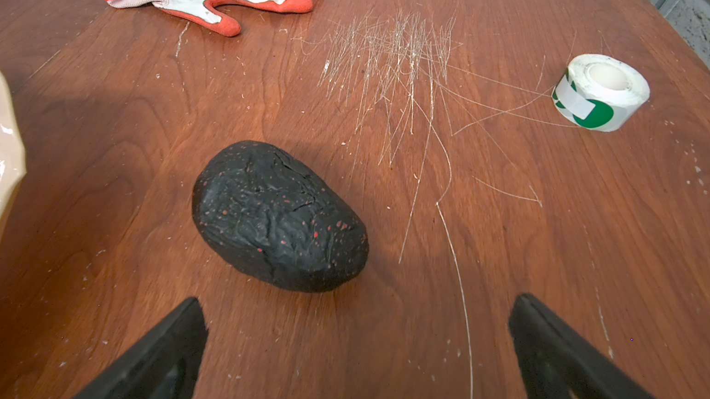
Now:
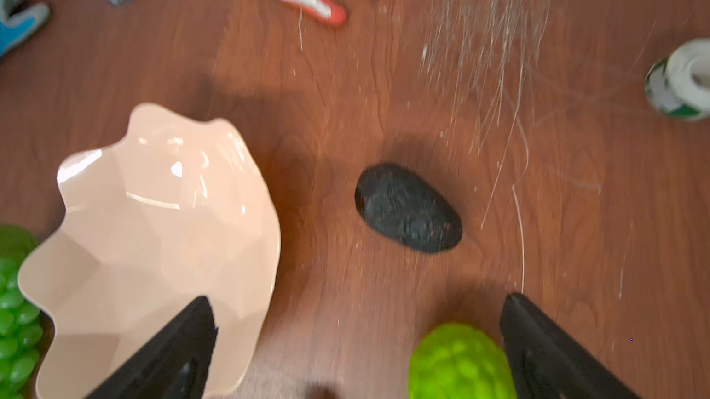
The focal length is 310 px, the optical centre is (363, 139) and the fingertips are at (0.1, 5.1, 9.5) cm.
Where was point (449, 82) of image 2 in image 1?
[353, 93]
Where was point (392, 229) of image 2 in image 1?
[244, 232]
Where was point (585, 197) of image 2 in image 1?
[527, 212]
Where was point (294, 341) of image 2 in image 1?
out of view
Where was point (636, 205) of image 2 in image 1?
[588, 221]
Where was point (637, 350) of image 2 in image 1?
out of view
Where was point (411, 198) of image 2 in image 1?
[284, 179]
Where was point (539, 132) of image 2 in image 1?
[460, 142]
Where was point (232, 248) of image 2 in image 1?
out of view
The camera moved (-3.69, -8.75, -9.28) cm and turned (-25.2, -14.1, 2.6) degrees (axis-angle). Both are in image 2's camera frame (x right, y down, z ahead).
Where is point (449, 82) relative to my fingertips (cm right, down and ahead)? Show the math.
In image 1: (353, 93)
Lens distortion: small
Corrected for the turn = (353, 93) rotated by (25.2, 14.1, -2.6) degrees = (431, -73)
Shift in y = -73 - 82 = -155 px
Pixels from centre = -73 - 139 = -212 px
Depth = (focal length * move down - pixels from centre * move ahead) / shift = (310 * (-8.75) - (-212) * (-9.28)) / (-155) = (-2712.5 - 1967.36) / (-155) = -4679.86 / (-155) = 30.2 cm
Right of the camera: about 8.4 cm
Down from the camera: about -5.1 cm
From the fingertips = (right, down, depth) - fingertips = (8.4, -5.1, 30.2) - (0.1, 5.1, 9.5) = (8.3, -10.2, 20.7) cm
Is that point where the fingertips would close? no
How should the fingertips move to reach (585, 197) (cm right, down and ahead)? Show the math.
In image 1: (527, 212)
Lens distortion: small
Corrected for the turn = (527, 212) rotated by (25.2, 14.1, -2.6) degrees = (643, 62)
Shift in y = 62 - 197 = -135 px
Pixels from centre = 62 - 139 = -77 px
Depth = (focal length * move down - pixels from centre * move ahead) / shift = (310 * (-8.75) - (-77) * (-9.28)) / (-135) = (-2712.5 - 714.56) / (-135) = -3427.06 / (-135) = 25.4 cm
Right of the camera: about 18.3 cm
Down from the camera: about 4.5 cm
From the fingertips = (right, down, depth) - fingertips = (18.3, 4.5, 25.4) - (0.1, 5.1, 9.5) = (18.2, -0.6, 15.9) cm
Is that point where the fingertips would close? no
